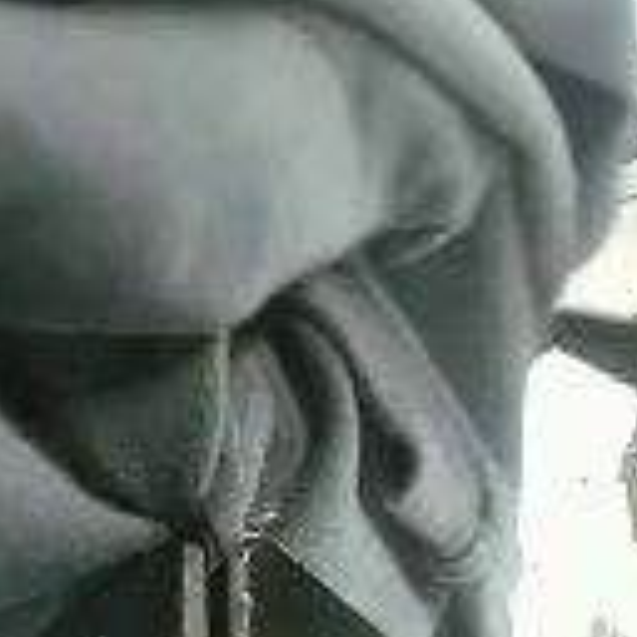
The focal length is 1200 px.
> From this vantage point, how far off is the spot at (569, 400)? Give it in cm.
48.0
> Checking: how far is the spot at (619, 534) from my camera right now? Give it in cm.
52.0
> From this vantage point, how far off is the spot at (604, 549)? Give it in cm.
51.3
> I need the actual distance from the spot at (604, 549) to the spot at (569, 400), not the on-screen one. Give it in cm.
7.7
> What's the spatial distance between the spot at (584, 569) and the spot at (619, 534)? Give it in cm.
2.4
